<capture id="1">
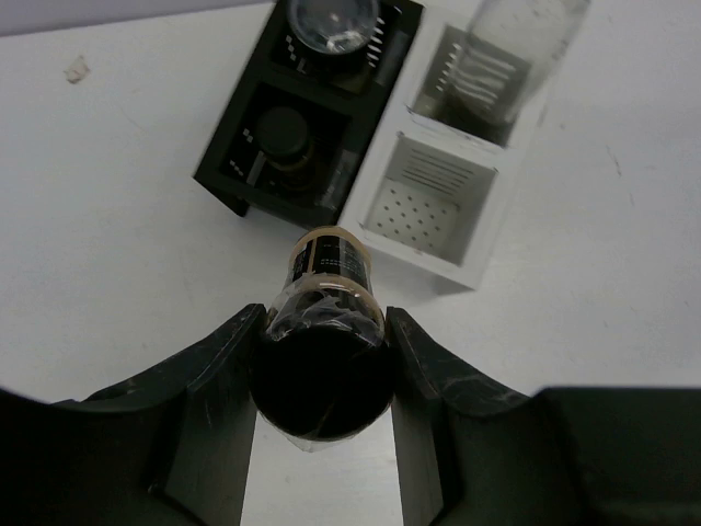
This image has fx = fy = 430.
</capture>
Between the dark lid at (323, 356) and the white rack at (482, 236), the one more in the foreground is the dark lid.
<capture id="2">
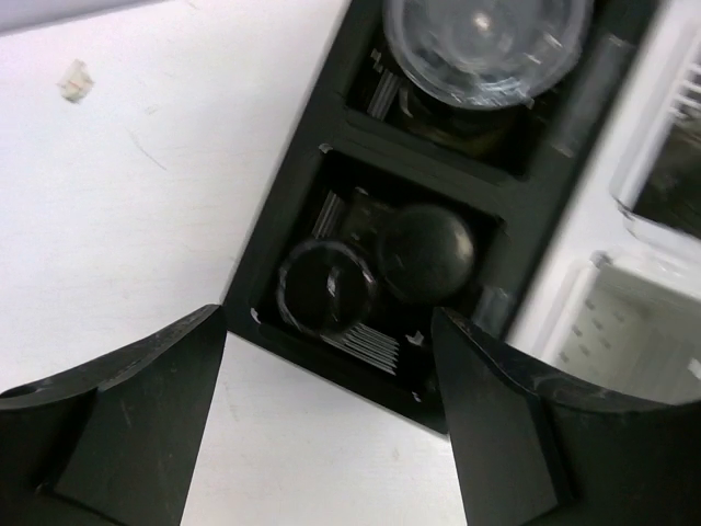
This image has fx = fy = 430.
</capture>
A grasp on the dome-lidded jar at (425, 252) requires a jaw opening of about 1.5 inches.
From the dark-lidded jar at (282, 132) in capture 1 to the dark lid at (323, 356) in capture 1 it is 9.3 inches.
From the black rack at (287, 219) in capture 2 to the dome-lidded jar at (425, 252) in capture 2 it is 2.2 inches.
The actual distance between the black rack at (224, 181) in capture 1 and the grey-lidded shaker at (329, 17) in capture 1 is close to 5.3 inches.
